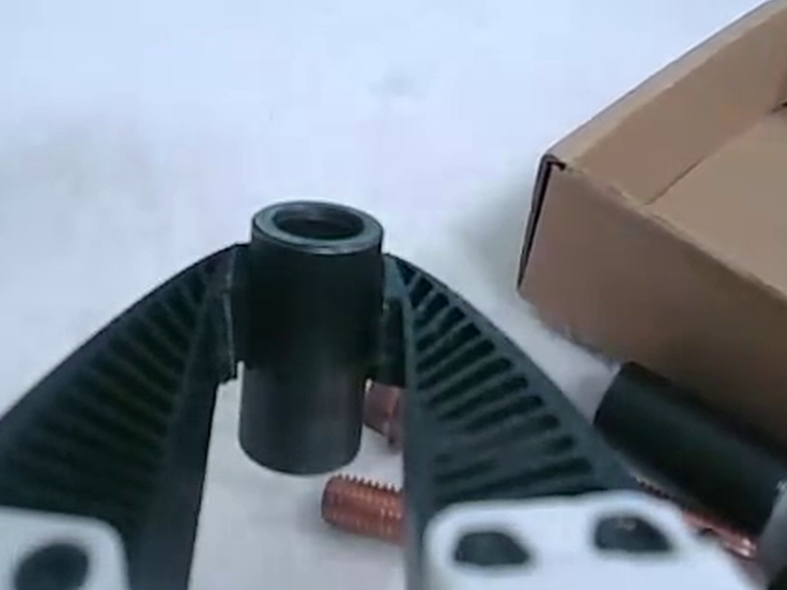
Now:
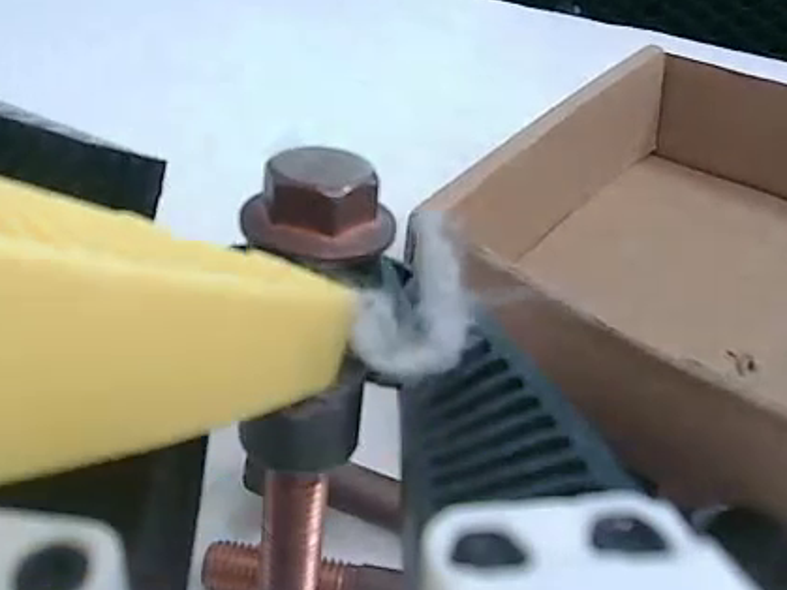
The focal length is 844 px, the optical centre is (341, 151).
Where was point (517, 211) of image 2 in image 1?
[649, 158]
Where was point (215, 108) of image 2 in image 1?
[320, 39]
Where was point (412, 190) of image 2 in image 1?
[526, 132]
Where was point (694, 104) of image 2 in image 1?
out of view
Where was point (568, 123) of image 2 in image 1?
[708, 67]
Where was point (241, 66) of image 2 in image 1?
out of view
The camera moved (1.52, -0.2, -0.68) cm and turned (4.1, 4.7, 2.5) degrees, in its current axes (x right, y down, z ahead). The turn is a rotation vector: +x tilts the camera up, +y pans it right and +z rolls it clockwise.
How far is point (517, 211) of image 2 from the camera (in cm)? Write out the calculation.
Same point in image 1: (649, 158)
Lens distortion: small
Without the rotation = (649, 158) rotated by (-4.1, -4.7, -2.5) degrees = (575, 206)
Shift in x = 575 - 517 = 58 px
Pixels from centre = 575 - 341 = 234 px
Depth = (focal length × move right - pixels from centre × move ahead) / shift = (844 × 1.52 - 234 × (-0.68)) / 58 = (1282.88 - (-159.12)) / 58 = 1442 / 58 = 24.9 cm
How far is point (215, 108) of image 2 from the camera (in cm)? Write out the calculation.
Same point in image 1: (320, 39)
Lens distortion: small
Without the rotation = (320, 39) rotated by (-4.1, -4.7, -2.5) degrees = (247, 102)
Shift in x = 247 - 215 = 32 px
Pixels from centre = 247 - 341 = -94 px
Depth = (focal length × move right - pixels from centre × move ahead) / shift = (844 × 1.52 - (-94) × (-0.68)) / 32 = (1282.88 - 63.92) / 32 = 1218.96 / 32 = 38.1 cm
